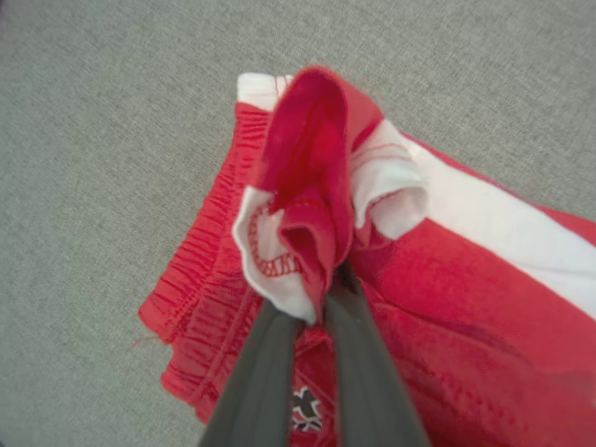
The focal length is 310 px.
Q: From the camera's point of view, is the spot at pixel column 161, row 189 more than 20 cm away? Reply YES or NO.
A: NO.
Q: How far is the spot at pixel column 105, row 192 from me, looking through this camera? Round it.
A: 15 cm.
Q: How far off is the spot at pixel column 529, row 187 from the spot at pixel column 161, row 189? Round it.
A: 16 cm.
